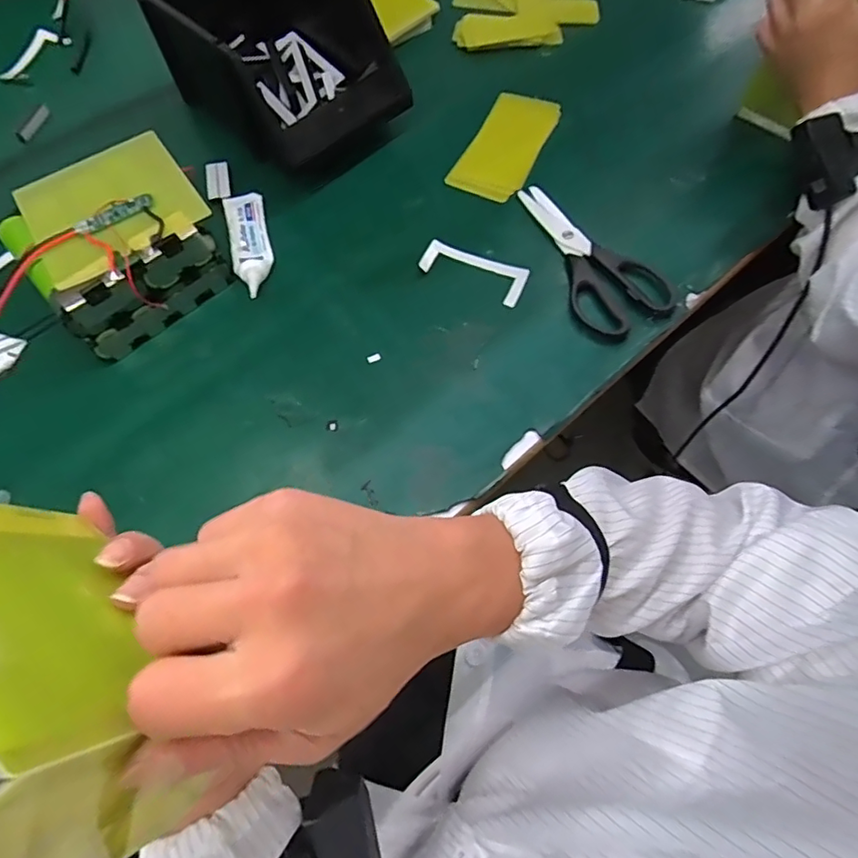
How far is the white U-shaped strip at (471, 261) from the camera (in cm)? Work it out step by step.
Edges: (424, 251), (523, 292)
Real size: about 10.0 cm
Size in the image = sqrt((523 - 424)^2 + (292 - 251)^2) = 107 px
Focal length: about 540 px
Distance from the camera = focal length * real size / size in the image = 540 * 10.0 / 107 = 50.5 cm
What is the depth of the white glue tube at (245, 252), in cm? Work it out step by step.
Edges: (239, 195), (255, 298)
Real size: about 9.9 cm
Size in the image = sqrt((255 - 239)^2 + (298 - 195)^2) = 104 px
Distance from the camera = focal length * real size / size in the image = 540 * 9.9 / 104 = 51.4 cm
